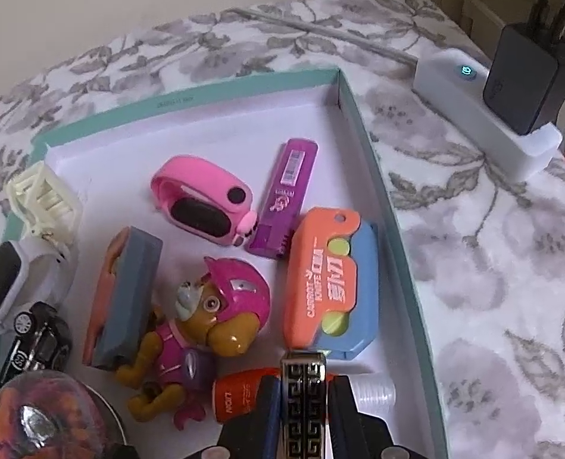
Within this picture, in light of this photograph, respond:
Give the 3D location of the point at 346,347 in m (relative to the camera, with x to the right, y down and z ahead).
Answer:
(0.027, 0.048, 0.144)

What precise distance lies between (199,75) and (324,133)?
0.135 meters

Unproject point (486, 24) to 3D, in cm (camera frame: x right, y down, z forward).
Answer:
(24.8, -27.4, 36.0)

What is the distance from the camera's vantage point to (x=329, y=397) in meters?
0.107

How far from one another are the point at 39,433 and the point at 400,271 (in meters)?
0.173

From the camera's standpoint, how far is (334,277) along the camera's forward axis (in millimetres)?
159

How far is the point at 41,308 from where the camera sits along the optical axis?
15.9cm

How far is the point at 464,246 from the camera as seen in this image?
0.188 m

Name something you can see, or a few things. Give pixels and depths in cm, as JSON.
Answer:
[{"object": "gold patterned lighter", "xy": [303, 442], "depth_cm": 11.0}]

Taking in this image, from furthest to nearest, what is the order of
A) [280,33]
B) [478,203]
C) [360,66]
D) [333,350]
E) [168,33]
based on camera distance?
[168,33], [280,33], [360,66], [478,203], [333,350]

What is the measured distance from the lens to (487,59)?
0.294 metres

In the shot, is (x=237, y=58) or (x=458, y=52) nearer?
(x=458, y=52)

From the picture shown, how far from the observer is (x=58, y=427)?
0.111 m

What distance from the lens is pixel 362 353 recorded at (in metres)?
0.160

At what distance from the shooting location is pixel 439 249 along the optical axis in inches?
7.40

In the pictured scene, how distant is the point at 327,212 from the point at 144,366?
4.35 inches

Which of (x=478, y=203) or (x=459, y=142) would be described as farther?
(x=459, y=142)

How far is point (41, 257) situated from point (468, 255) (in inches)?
9.19
